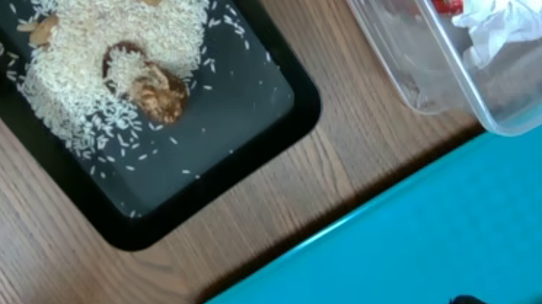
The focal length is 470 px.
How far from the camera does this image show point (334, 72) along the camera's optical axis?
0.372m

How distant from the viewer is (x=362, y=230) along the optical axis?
40.5 centimetres

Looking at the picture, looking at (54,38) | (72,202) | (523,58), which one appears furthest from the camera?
(523,58)

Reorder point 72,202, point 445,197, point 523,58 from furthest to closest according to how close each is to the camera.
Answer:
point 445,197 → point 523,58 → point 72,202

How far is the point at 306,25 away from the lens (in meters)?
0.359

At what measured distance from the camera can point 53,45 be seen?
32.4 centimetres

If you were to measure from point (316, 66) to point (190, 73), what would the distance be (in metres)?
0.097

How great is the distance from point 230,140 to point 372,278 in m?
0.173

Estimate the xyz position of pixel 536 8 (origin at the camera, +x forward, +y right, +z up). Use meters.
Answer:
(0.359, 0.190, 0.104)

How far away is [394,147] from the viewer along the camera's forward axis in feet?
1.298

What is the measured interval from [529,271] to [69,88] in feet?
1.379

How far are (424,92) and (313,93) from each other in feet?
0.288

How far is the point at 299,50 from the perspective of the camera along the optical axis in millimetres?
362

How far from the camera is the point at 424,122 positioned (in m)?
0.395

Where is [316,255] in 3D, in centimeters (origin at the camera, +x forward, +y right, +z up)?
(40.2, 3.7, -8.6)

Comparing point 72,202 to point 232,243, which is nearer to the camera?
point 72,202

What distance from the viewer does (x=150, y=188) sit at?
0.366 metres

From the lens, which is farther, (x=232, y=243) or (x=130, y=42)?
(x=232, y=243)

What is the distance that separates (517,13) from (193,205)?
278mm

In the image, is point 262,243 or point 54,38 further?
point 262,243

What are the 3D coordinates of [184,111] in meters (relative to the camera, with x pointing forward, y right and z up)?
(0.355, -0.066, 0.031)

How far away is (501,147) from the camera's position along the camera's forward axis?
41.1cm

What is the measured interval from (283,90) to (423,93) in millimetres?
110
